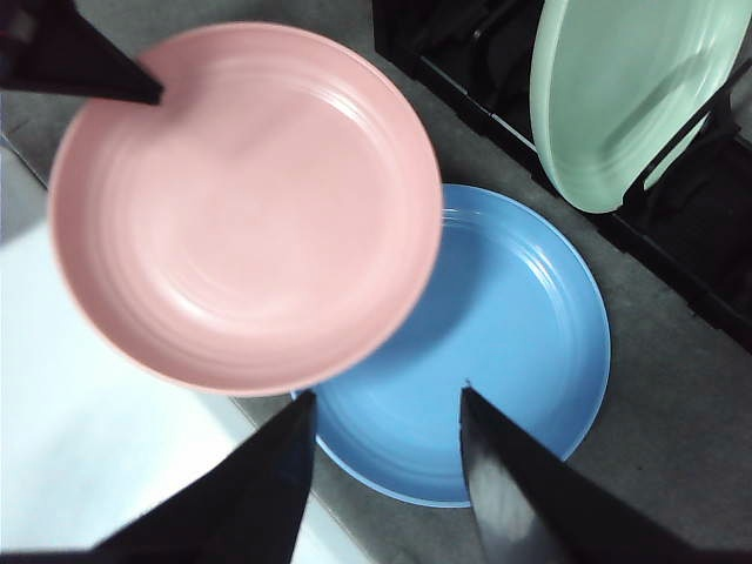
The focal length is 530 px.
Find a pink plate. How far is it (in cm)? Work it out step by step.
Location: (240, 206)
Endpoints: (106, 337), (390, 83)
Apparent span = √((390 − 106)² + (337 − 83)²) = 381 px
Actual span ≈ 18.5 cm
Depth = focal length × actual span / apparent span = 530 × 18.5 / 381 = 25.7 cm
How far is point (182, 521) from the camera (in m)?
0.073
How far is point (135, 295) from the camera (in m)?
0.266
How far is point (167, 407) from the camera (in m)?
0.337
